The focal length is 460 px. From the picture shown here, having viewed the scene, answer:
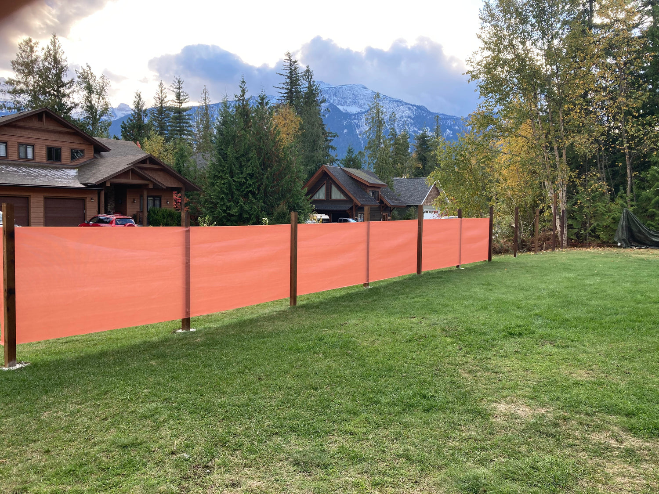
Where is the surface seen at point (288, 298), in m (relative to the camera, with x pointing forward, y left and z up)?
(9.95, 0.90, -1.12)

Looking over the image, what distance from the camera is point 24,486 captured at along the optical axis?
2.96 meters

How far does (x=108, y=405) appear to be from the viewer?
4238 millimetres

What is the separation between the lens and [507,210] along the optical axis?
25.8 meters

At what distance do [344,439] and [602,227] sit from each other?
24740mm

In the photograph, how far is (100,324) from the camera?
5.86 metres

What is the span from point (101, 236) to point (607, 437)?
5.82m

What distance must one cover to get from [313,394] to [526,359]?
2.80 m

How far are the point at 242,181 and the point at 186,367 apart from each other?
857 inches

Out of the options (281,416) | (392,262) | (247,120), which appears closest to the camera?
(281,416)

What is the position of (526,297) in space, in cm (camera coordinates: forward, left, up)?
(909, -393, -101)

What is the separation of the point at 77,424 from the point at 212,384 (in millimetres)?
1285

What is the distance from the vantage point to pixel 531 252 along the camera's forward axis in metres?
21.8

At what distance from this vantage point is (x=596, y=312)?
770cm

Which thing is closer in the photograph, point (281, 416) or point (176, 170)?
point (281, 416)

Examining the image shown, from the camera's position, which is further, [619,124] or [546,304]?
[619,124]

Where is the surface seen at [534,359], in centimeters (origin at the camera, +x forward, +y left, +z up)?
(561, -251, -138)

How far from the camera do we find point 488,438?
3666 millimetres

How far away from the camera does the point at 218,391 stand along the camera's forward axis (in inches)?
181

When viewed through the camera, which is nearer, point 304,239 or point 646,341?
point 646,341

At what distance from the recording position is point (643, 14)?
2467 cm

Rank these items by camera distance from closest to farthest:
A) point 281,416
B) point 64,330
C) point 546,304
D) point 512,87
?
point 281,416 < point 64,330 < point 546,304 < point 512,87

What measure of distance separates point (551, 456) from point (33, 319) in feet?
18.1
